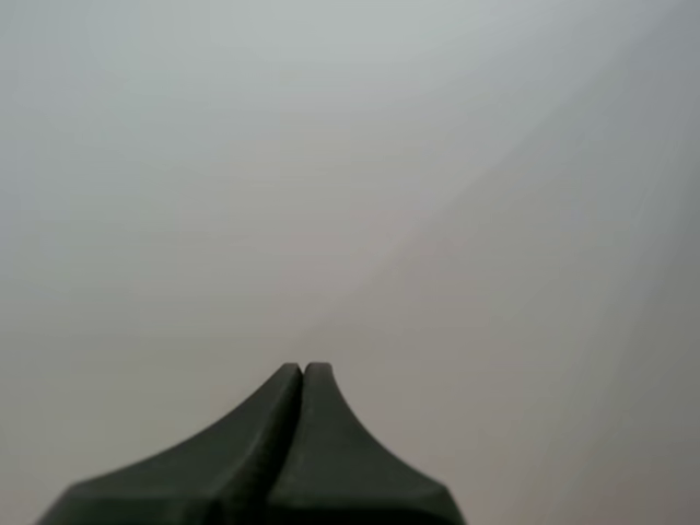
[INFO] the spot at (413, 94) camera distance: 37.4 centimeters.
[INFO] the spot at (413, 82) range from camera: 37.2 centimeters.
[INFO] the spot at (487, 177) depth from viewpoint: 39.0 centimeters.
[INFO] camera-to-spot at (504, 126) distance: 38.0 centimeters.
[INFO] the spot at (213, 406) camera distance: 42.9 centimeters.
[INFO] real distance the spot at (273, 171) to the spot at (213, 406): 24.3 centimeters.
